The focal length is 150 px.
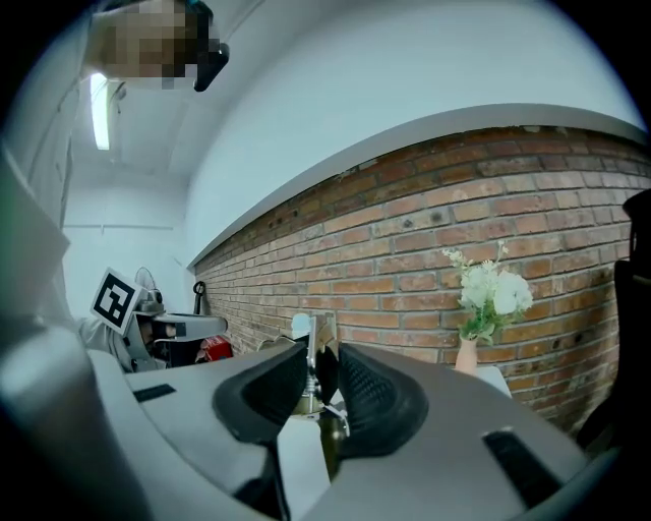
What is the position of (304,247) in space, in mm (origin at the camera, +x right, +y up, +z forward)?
(-88, 79, 652)

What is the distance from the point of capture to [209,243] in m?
1.07

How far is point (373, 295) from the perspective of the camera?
1.590ft

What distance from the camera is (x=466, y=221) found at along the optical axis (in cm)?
32.1

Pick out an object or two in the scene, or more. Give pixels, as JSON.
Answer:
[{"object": "clip", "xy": [318, 351]}]

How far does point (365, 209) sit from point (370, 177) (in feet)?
0.38

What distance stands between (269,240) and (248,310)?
1.711ft

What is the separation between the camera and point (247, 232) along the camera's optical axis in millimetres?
943

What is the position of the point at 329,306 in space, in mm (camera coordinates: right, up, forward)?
(15, -158, 586)

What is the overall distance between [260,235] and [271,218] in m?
0.13

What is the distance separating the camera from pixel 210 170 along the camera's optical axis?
113.6 cm

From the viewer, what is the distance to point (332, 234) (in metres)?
0.57

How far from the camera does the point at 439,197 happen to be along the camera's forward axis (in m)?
0.36

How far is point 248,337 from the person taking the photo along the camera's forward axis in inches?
39.46

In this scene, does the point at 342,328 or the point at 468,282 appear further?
the point at 342,328

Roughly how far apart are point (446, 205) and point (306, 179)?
1.505 ft

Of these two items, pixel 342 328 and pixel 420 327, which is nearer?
pixel 420 327
